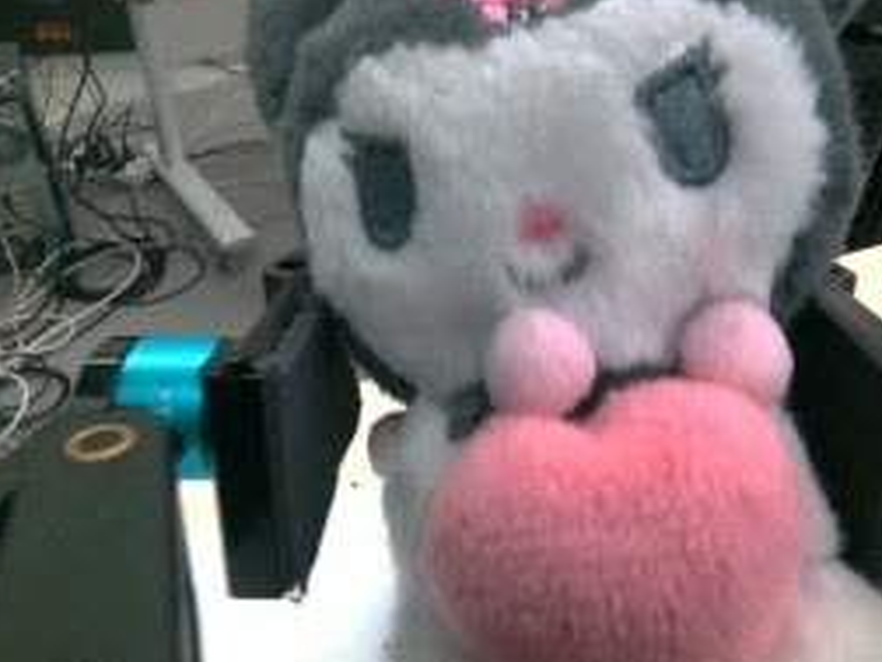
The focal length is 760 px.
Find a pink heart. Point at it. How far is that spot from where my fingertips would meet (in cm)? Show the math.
Where the fingertips would meet: pixel (541, 315), depth ≈ 11.4 cm
Pink heart: pixel (617, 520), depth ≈ 6.3 cm
Ahead = object depth - fingertip depth = 6.3 - 11.4 = -5.1 cm
Right of the fingertips ≈ 0.2 cm
Down from the fingertips ≈ 1.4 cm
Total distance = sqrt(ahead^2 + right^2 + down^2) = sqrt((-5.1)^2 + 0.2^2 + 1.4^2) = 5.3 cm
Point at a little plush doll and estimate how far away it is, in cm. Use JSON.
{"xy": [544, 68], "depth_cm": 7.8}
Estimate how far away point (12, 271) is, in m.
1.402
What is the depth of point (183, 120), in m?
2.010
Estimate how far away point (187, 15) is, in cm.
155.5
